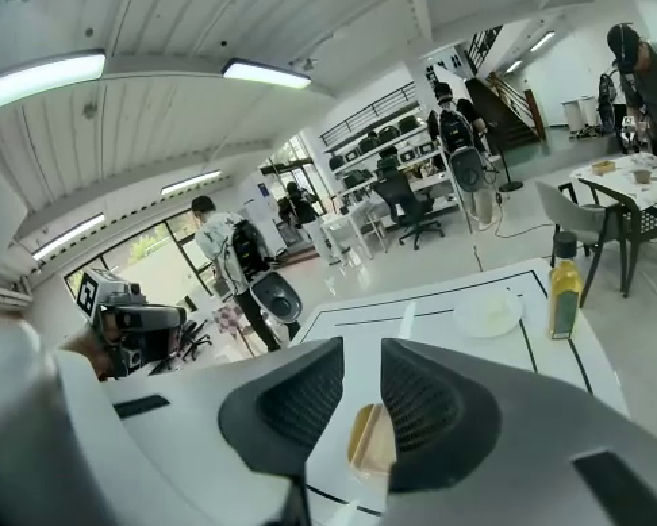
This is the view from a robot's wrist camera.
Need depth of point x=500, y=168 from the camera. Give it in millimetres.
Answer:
2867 mm, roughly.
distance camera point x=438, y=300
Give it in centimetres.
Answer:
I'd estimate 50.6 cm.
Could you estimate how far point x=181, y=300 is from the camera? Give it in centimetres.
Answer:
Maybe 430.0 cm.
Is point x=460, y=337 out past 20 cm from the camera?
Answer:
Yes.
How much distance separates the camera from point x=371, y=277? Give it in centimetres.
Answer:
That's 259.8 cm.
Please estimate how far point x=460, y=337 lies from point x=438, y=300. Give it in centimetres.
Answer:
Close to 13.8 cm.
